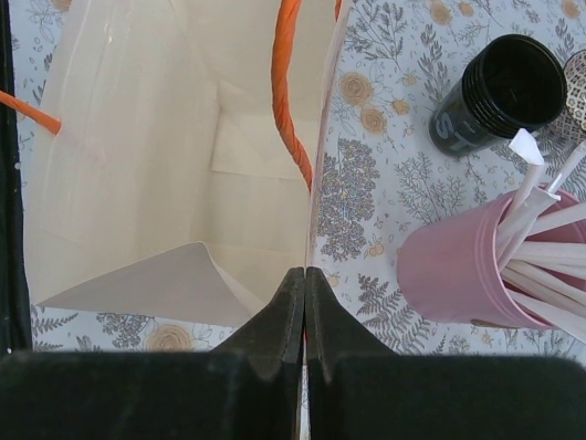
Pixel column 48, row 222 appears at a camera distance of 17.1 centimeters.
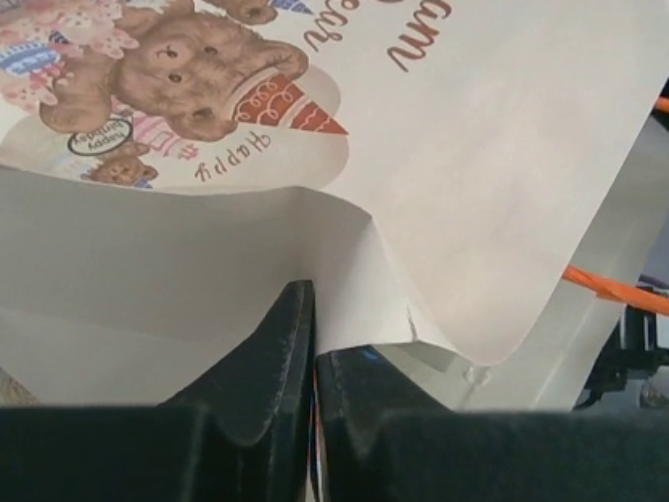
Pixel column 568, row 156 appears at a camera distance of 18.1 centimeters.
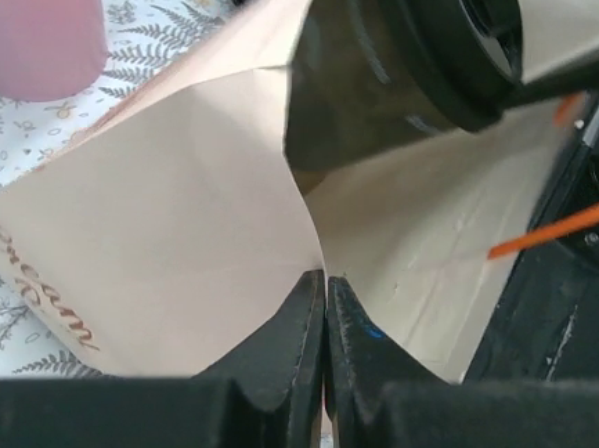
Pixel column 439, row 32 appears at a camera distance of 17.9 centimeters.
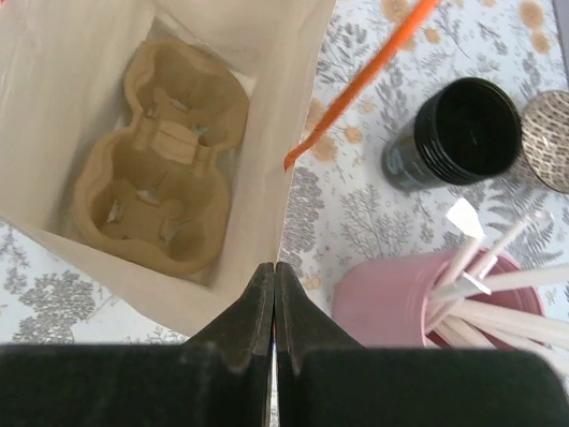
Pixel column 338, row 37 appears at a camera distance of 47.6 centimeters.
